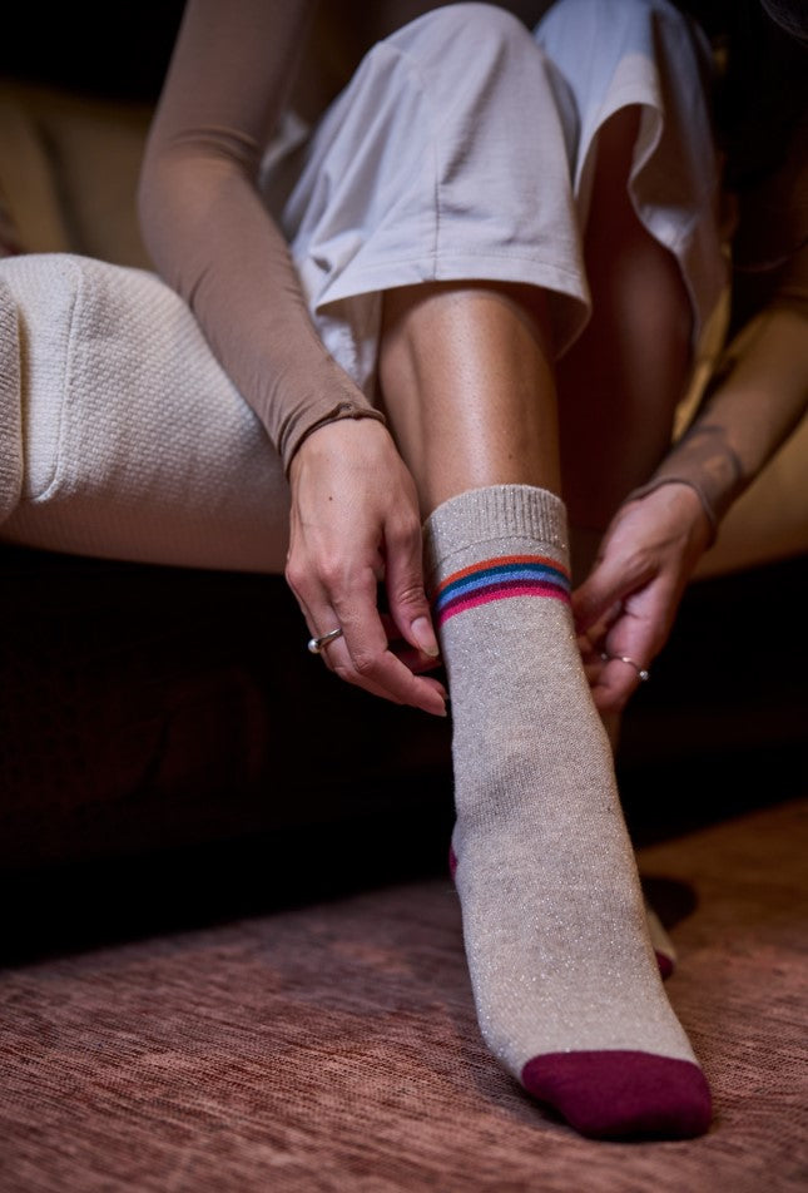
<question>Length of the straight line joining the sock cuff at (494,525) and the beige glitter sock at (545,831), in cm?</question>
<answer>About 16.9 cm, straight-line.</answer>
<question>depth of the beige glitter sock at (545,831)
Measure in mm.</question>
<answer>841 mm, roughly.</answer>
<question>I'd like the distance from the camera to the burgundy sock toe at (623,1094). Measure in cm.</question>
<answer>Close to 75.6 cm.</answer>
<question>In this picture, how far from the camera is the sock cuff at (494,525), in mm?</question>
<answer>It's 891 mm away.</answer>
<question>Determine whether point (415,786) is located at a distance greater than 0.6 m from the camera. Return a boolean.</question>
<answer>True</answer>
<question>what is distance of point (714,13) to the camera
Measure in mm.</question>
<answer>1171 mm or so.</answer>
